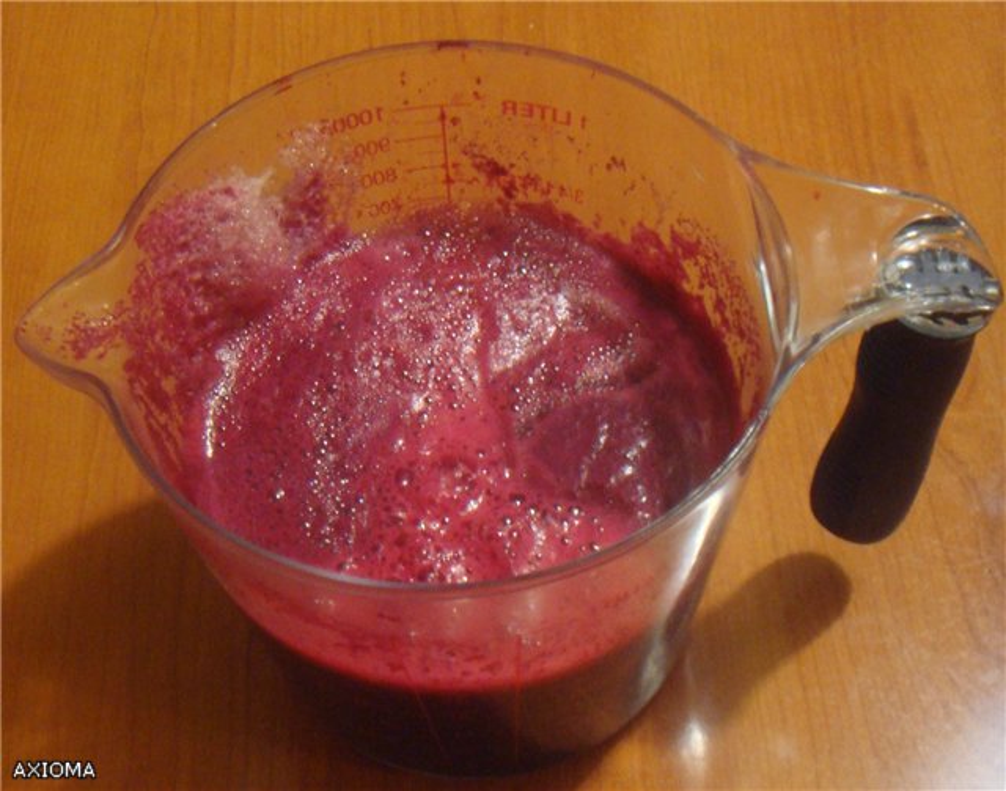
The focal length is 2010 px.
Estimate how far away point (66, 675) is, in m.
0.518
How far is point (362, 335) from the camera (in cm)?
52.0
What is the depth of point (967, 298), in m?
0.444
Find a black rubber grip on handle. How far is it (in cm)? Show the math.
Location: (887, 431)
Edges: (843, 537), (926, 335)
Apparent size = sqrt((926 - 843)^2 + (537 - 335)^2) = 218 px
Physical size: about 5.2 cm
Depth = focal length * physical size / apparent size = 2010 * 5.2 / 218 = 47.9 cm
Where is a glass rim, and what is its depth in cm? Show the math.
Location: (330, 574)
Edges: (60, 279), (752, 448)
Apparent size = sqrt((752 - 60)^2 + (448 - 279)^2) = 712 px
Physical size: about 14.6 cm
Depth = focal length * physical size / apparent size = 2010 * 14.6 / 712 = 41.2 cm
